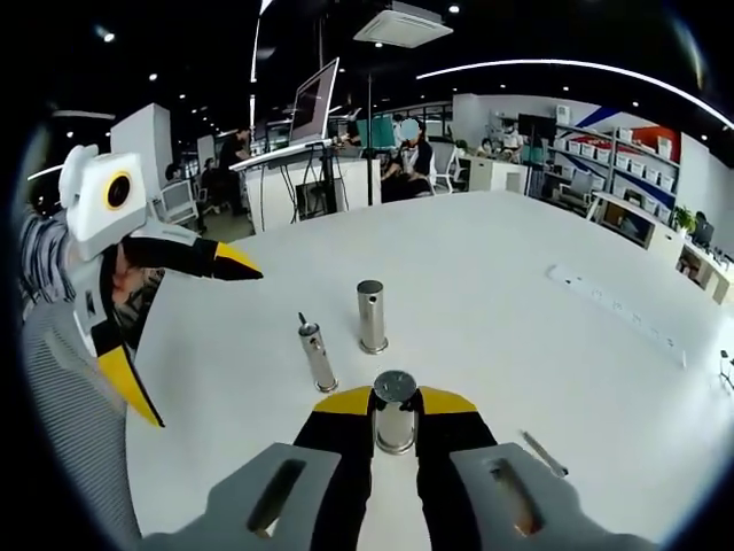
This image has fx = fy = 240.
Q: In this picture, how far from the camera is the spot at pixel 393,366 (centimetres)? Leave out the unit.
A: 19.8
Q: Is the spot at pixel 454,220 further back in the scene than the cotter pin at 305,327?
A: yes
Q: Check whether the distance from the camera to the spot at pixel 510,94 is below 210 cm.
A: no
